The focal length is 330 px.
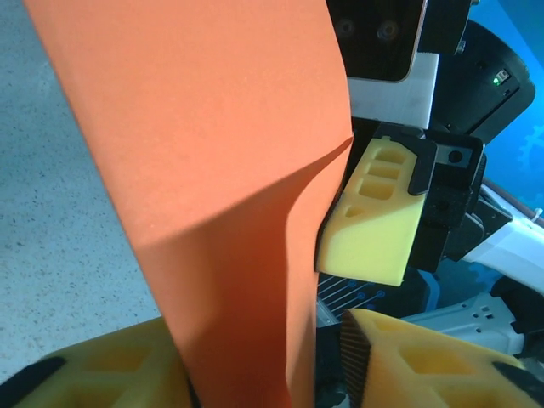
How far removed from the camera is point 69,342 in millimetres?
320

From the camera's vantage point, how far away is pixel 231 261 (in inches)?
2.61

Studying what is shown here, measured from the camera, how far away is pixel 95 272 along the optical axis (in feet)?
1.26

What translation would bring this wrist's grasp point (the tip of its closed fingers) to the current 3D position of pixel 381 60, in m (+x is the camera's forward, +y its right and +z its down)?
(0.050, 0.046, -0.096)

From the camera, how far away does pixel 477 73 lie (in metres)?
0.20

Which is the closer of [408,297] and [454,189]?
[454,189]

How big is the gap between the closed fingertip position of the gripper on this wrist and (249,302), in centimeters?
2.8

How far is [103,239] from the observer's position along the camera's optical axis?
1.371 ft

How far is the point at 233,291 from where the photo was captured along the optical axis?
0.219 feet

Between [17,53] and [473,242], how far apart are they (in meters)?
0.63

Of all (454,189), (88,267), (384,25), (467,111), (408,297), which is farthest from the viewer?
(408,297)

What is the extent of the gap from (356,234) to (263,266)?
4.0 cm

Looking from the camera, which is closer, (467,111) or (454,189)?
(454,189)

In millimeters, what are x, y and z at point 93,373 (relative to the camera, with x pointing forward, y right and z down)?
(59, -32, 31)

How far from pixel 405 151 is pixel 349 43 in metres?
0.06

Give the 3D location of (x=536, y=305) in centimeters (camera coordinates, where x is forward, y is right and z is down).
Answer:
(37.4, 30.3, 11.7)

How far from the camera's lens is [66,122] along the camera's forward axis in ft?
1.58

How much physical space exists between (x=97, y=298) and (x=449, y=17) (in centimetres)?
39.9

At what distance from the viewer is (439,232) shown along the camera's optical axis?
160 mm

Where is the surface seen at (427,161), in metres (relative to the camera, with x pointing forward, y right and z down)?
(0.122, 0.058, -0.015)

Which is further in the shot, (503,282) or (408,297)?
(408,297)

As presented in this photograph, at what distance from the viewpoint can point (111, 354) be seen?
0.07 meters

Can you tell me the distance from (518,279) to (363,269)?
30.3cm

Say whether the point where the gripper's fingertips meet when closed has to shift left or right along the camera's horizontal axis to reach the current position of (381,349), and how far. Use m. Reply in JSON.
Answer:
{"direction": "right", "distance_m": 0.021}

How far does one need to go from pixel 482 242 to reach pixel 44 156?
0.50 meters

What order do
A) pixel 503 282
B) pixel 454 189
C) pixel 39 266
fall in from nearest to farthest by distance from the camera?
pixel 454 189
pixel 39 266
pixel 503 282

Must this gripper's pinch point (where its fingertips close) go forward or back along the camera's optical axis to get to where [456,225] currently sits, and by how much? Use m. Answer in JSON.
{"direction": "forward", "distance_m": 0.064}
